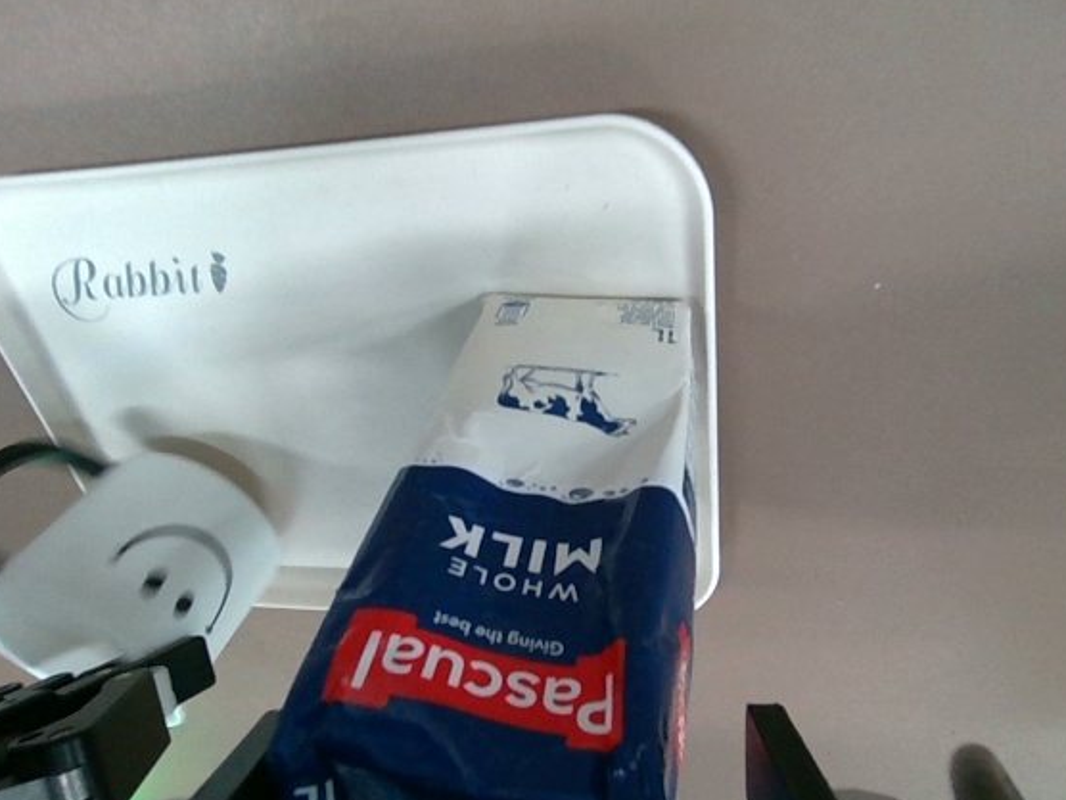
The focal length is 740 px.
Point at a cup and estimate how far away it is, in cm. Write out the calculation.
Pixel: (152, 563)
Endpoints: (31, 672), (244, 493)
Size in the image = sqrt((244 - 31)^2 + (672 - 493)^2) = 278 px
Real size: about 11.1 cm
Depth = focal length * real size / size in the image = 740 * 11.1 / 278 = 29.5 cm
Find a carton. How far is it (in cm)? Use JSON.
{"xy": [535, 563], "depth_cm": 16.1}
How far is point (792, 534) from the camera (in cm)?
32.2
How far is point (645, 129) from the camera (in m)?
0.236
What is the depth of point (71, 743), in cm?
21.8
